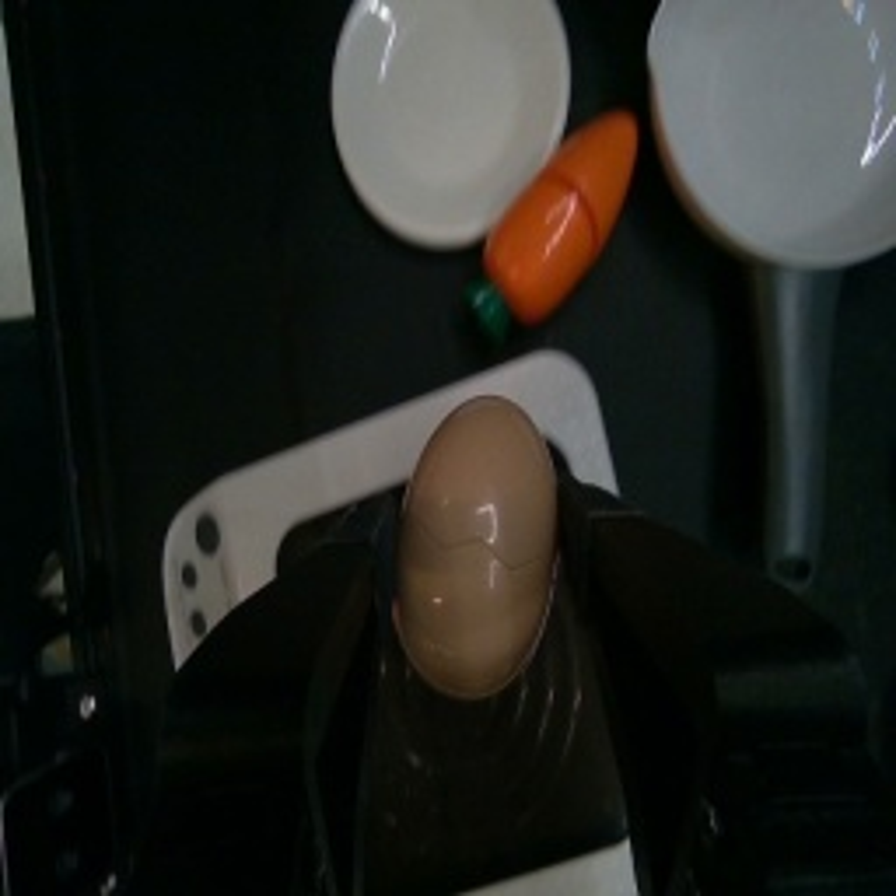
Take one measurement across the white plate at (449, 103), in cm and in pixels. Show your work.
Physical size ~ 10.4 cm
Edges: (334, 124), (565, 124)
Size in pixels = 565 - 334 = 231 px
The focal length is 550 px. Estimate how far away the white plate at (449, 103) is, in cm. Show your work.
Distance from the camera = focal length * physical size / size in pixels = 550 * 10.4 / 231 = 24.8 cm
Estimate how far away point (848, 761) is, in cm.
7.0
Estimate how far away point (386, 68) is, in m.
0.252
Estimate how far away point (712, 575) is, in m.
0.091
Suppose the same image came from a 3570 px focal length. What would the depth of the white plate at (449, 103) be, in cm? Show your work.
Distance from the camera = focal length * physical size / size in pixels = 3570 * 10.4 / 231 = 160.7 cm
